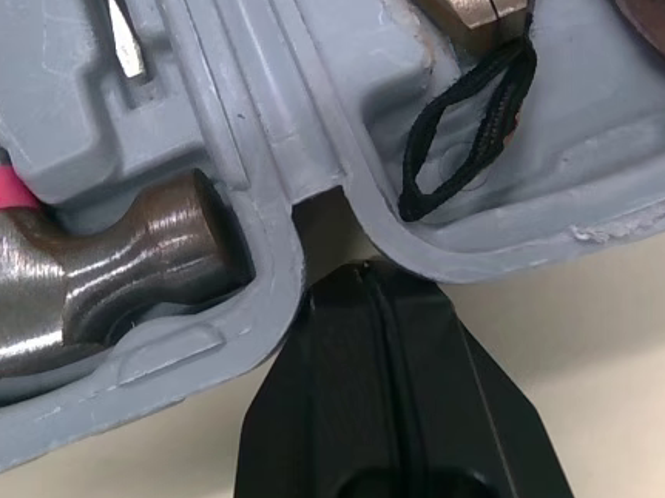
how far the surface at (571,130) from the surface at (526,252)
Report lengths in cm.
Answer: 2.8 cm.
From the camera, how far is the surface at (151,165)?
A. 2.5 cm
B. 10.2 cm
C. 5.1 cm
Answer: B. 10.2 cm
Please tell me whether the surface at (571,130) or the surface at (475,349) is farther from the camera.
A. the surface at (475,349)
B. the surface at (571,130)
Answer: B. the surface at (571,130)
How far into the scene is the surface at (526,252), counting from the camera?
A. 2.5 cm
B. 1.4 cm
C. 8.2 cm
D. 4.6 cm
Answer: C. 8.2 cm
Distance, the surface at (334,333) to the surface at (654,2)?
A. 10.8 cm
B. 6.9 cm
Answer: B. 6.9 cm
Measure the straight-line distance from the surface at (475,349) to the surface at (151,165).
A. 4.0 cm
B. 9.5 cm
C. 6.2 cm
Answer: C. 6.2 cm
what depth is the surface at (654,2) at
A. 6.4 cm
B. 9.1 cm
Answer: B. 9.1 cm
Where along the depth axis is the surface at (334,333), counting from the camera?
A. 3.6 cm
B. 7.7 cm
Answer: B. 7.7 cm
